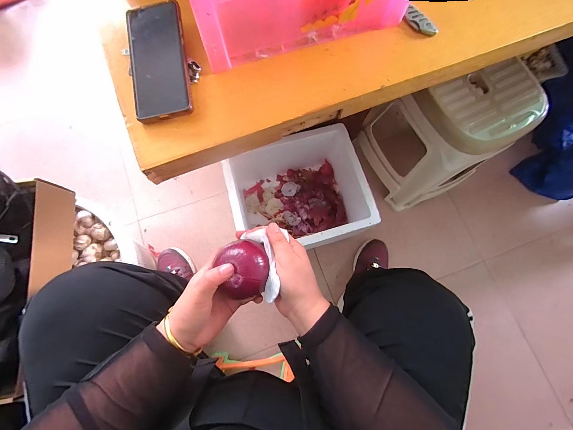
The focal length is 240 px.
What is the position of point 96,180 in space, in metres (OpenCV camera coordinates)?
(-0.619, -0.112, 0.796)

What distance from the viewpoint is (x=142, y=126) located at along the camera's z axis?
321 mm

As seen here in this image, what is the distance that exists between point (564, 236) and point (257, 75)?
1.08 m

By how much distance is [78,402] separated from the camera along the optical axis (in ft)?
0.80

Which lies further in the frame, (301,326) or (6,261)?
(6,261)

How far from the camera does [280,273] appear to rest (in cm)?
29.5

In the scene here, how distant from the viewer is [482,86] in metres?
0.54

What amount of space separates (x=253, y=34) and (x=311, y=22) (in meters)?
0.08

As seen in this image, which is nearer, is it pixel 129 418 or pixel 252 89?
pixel 129 418

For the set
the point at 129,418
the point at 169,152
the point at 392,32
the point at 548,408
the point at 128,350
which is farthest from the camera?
the point at 548,408

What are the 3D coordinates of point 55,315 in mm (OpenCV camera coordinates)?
(-275, 120, 291)

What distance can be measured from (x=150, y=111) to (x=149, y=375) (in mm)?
310

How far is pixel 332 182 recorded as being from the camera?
0.77 meters

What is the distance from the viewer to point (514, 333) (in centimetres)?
78.2

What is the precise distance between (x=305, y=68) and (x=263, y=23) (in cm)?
7.6

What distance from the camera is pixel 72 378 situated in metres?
0.27

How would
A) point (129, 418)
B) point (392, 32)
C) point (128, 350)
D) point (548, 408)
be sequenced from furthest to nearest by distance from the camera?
point (548, 408) > point (392, 32) > point (128, 350) > point (129, 418)

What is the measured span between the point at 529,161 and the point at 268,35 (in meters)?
0.98

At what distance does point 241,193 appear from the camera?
792 millimetres

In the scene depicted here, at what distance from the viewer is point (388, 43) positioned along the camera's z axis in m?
0.36

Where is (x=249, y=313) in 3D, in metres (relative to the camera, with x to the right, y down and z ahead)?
(-0.110, 0.296, 0.732)

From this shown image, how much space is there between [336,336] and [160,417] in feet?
0.71

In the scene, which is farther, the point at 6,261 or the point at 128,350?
the point at 6,261
